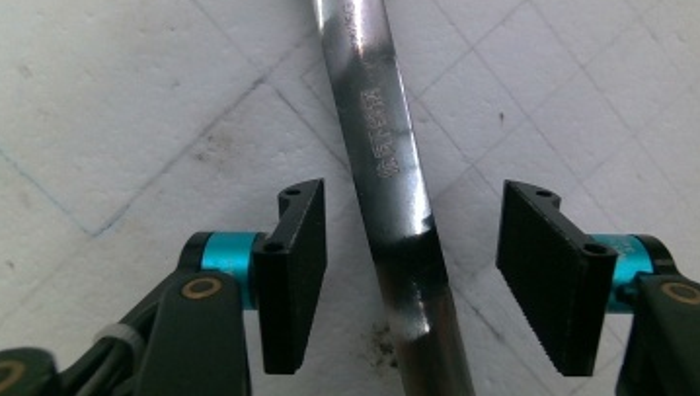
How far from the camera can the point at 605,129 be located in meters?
0.113

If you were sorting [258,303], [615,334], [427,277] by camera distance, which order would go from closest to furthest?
[258,303] < [427,277] < [615,334]

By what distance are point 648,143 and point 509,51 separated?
0.155 feet

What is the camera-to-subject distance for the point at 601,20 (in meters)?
0.109

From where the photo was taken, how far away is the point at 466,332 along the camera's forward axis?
0.397 feet

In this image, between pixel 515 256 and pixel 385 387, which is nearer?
pixel 515 256

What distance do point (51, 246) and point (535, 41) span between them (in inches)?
5.61

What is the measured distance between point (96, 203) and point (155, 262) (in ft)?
0.072

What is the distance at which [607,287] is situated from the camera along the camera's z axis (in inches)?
2.55

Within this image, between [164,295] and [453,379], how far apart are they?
64 mm

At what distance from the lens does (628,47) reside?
0.361ft

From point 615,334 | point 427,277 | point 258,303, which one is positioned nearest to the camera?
point 258,303

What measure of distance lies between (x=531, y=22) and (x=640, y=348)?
0.277 feet

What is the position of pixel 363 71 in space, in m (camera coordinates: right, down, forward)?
(0.004, -0.031, 0.104)

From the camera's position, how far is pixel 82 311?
0.399ft

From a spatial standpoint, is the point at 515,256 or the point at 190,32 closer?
the point at 515,256

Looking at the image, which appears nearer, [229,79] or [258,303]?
[258,303]

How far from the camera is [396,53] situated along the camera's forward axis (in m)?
0.111

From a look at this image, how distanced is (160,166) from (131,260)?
0.027m

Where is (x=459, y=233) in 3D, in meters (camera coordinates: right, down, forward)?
(0.031, 0.010, 0.117)

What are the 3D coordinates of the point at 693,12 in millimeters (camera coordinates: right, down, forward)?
(93, -50, 108)

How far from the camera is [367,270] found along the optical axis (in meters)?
0.119

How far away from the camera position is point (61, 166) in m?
0.117
